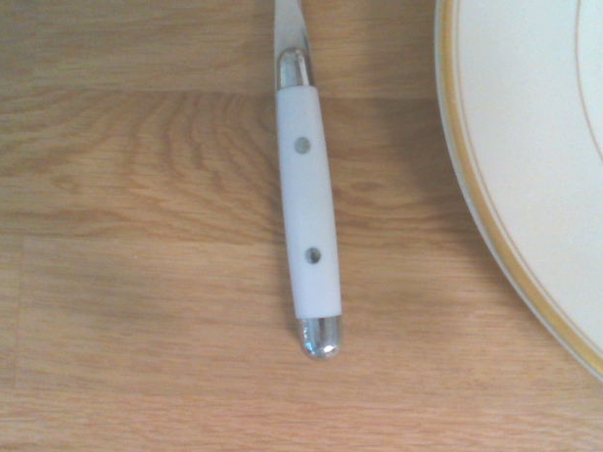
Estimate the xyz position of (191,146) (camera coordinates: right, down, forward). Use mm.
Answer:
(-35, -25, 187)

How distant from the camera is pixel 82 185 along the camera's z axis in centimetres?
18.7

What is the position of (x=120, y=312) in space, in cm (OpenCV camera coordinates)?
(-5.6, 2.7, 18.5)

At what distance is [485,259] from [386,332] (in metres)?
0.04

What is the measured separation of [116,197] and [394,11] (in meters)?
0.10

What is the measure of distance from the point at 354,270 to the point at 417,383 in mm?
39

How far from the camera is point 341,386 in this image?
18.3 centimetres

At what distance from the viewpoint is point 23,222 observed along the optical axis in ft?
0.61

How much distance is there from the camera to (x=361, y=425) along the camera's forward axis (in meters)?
0.18

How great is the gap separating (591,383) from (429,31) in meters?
0.12

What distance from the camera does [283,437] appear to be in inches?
7.19

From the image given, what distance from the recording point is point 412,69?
18.7 centimetres

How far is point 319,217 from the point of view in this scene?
0.18 meters

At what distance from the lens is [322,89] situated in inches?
7.35

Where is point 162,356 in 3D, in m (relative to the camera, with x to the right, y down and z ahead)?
(-0.043, 0.040, 0.184)

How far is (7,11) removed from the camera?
190 millimetres

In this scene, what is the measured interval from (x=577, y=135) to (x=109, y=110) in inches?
5.62
